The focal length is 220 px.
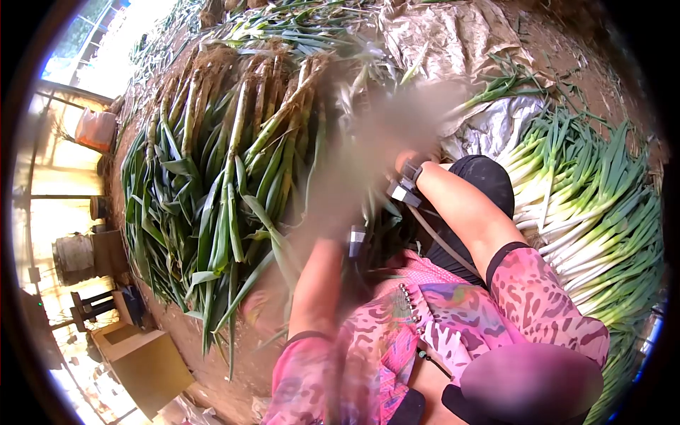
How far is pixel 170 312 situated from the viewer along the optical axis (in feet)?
4.09

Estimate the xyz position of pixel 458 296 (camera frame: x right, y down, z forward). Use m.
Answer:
(0.153, 0.109, 0.249)

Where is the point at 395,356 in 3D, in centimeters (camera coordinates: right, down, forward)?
(5.5, 15.6, 19.8)

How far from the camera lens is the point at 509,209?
12.78 inches

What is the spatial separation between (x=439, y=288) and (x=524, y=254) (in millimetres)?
142

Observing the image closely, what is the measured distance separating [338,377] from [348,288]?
0.27 meters

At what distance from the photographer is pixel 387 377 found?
16.4 cm

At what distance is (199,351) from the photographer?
1.19 m

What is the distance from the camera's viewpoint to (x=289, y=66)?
644 mm

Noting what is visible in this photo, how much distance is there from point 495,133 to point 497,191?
0.71m

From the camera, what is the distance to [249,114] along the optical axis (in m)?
0.58

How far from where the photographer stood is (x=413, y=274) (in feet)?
1.51

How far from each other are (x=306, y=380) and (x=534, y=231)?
738 mm

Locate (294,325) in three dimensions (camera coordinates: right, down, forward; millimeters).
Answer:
(-83, 182, 319)

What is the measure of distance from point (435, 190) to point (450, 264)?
6.94 inches

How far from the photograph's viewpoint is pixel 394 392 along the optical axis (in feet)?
0.49

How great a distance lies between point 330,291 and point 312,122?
46.2 cm

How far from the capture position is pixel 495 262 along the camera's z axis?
221 mm
